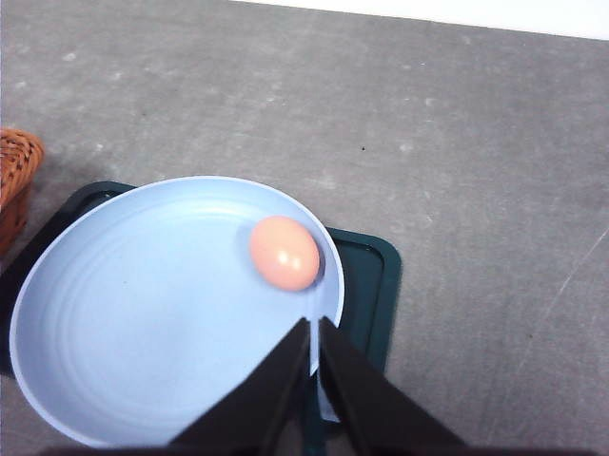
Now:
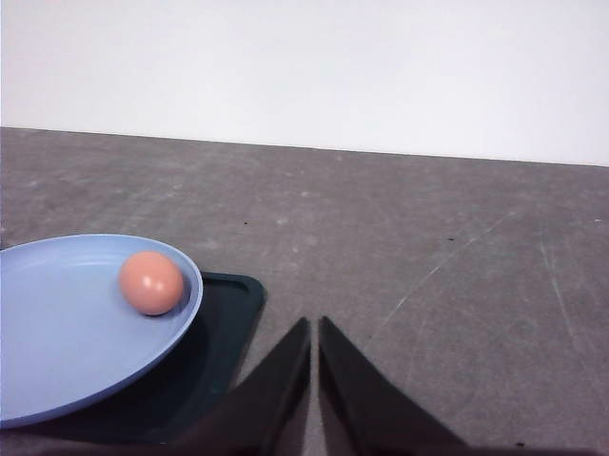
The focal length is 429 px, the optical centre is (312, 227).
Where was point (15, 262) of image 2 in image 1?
[129, 211]
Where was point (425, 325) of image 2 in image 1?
[596, 322]
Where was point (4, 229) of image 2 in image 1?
[101, 146]
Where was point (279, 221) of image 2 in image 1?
[403, 147]
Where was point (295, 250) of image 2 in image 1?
[427, 195]
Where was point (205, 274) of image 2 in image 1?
[332, 232]
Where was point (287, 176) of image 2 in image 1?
[405, 70]
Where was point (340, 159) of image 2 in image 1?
[467, 41]
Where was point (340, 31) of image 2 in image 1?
out of view
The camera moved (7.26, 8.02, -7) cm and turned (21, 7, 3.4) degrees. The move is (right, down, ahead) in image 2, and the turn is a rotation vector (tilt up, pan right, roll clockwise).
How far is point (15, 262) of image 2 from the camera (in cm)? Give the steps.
In image 1: (129, 211)
Lens distortion: small
Without the rotation = (129, 211) rotated by (-21, -7, -3.4) degrees = (53, 393)
Disparity in y = 393 - 262 = 131 px
Pixels from centre = 393 - 227 = 166 px
Depth = (focal length · move down - pixels from centre · move ahead) / disparity = (429 · 8.02 - 166 · (-7)) / 131 = (3440.58 - (-1162)) / 131 = 4602.58 / 131 = 35.1 cm
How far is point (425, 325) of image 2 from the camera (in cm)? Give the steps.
In image 1: (596, 322)
Lens distortion: small
Without the rotation = (596, 322) rotated by (-21, -7, -3.4) degrees = (572, 477)
Disparity in y = 477 - 325 = 152 px
Pixels from centre = 477 - 227 = 250 px
Depth = (focal length · move down - pixels from centre · move ahead) / disparity = (429 · 8.02 - 250 · (-7)) / 152 = (3440.58 - (-1750)) / 152 = 5190.58 / 152 = 34.1 cm
